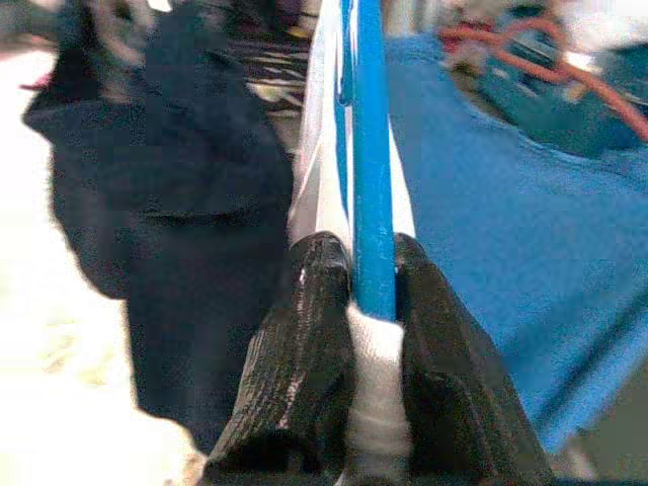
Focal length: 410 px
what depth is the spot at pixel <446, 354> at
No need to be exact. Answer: around 60 millimeters
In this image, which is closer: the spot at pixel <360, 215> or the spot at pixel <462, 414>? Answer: the spot at pixel <462, 414>
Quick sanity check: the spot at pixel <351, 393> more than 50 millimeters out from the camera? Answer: yes
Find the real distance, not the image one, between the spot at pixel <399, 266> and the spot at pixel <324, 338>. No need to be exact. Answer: around 24 millimeters
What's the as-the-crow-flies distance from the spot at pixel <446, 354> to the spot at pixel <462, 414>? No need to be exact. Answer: around 8 millimeters
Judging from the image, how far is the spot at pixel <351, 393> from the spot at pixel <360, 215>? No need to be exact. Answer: around 32 millimeters
